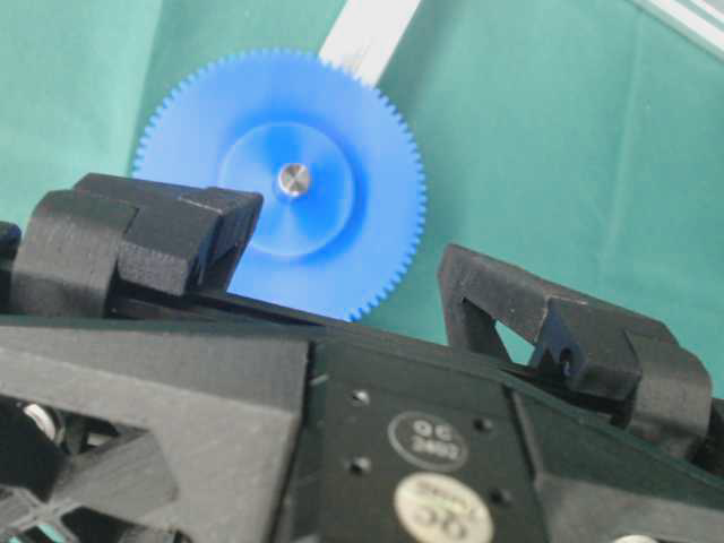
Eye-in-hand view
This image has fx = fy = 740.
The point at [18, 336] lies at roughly 9.2 centimetres from the camera.
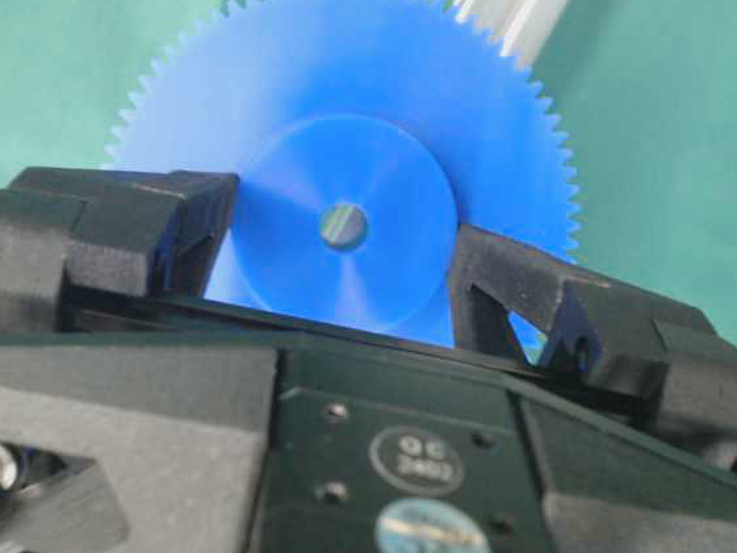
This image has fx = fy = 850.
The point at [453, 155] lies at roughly 18.1 centimetres from the camera.
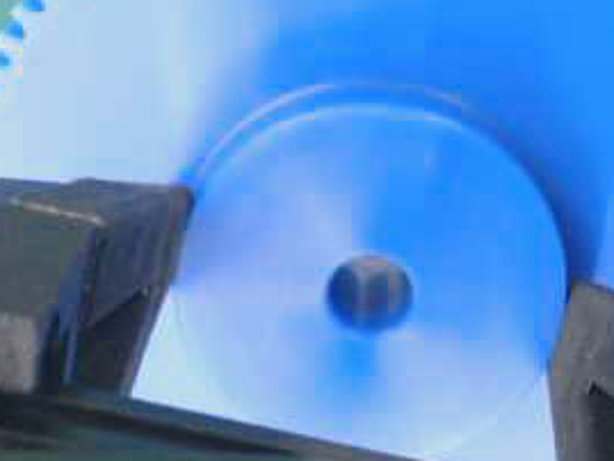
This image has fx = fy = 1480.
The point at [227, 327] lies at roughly 18.1 centimetres from the camera.
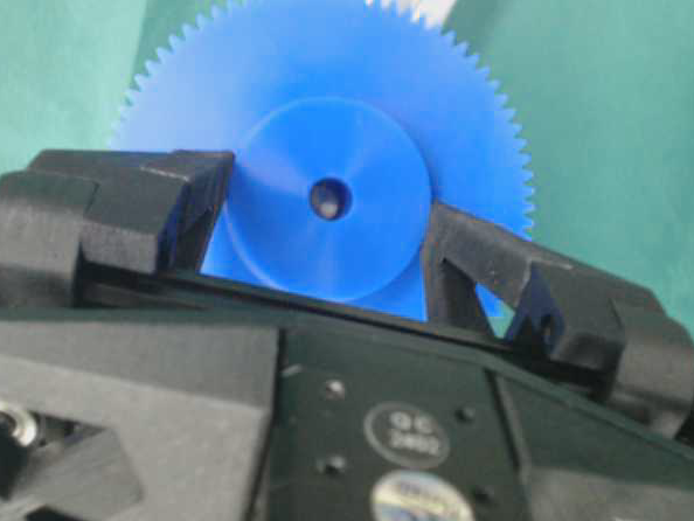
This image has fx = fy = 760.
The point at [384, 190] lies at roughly 18.0 centimetres from the camera.
